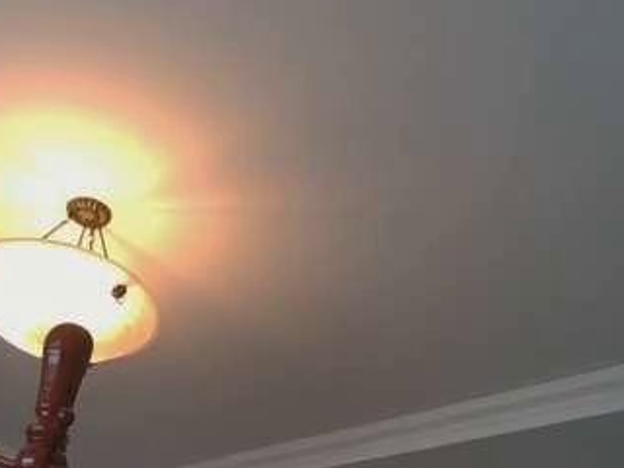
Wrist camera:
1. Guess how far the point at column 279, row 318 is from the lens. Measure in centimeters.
275.3 centimeters from the camera.
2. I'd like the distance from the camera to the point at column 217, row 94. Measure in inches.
The camera is 78.4 inches from the point at column 217, row 94.
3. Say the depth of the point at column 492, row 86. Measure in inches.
Looks like 76.8 inches.
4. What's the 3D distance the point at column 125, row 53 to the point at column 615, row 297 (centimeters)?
About 168.8 centimeters.
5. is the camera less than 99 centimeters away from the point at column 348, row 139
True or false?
false
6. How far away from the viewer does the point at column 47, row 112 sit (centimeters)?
The depth is 205.8 centimeters.
